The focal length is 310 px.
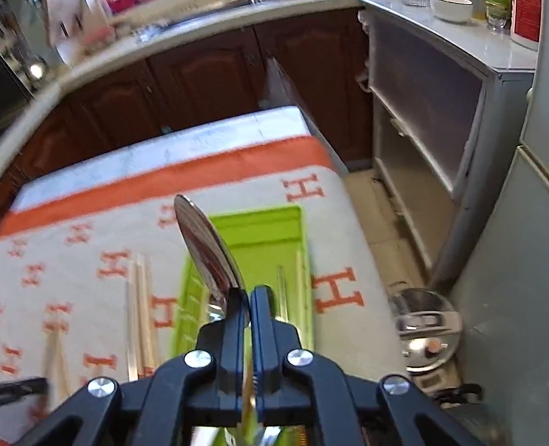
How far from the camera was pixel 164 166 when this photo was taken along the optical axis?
1.606 ft

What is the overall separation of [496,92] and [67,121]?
1.23 m

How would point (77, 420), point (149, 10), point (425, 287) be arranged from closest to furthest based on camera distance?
point (77, 420), point (425, 287), point (149, 10)

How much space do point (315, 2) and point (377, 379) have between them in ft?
3.26

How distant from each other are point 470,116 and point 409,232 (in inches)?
20.91

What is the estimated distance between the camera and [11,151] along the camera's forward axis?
1.977ft

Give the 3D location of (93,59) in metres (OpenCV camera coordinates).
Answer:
(-0.688, -0.638, 0.940)

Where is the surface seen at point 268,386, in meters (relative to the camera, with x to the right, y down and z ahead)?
(-0.001, 0.043, 0.073)

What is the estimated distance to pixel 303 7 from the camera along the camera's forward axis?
805 mm

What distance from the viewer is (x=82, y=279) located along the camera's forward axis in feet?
1.18

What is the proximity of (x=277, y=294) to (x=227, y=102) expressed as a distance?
882 millimetres

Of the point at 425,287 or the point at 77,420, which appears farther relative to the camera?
the point at 425,287

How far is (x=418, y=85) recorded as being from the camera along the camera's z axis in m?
0.67

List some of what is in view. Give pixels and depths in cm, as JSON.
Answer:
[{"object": "metal spoon", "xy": [205, 246], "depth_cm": 12.9}]

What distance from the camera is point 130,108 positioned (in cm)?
97.0

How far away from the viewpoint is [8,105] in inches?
29.70

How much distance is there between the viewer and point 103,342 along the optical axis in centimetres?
29.3

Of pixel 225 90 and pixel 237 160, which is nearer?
pixel 237 160
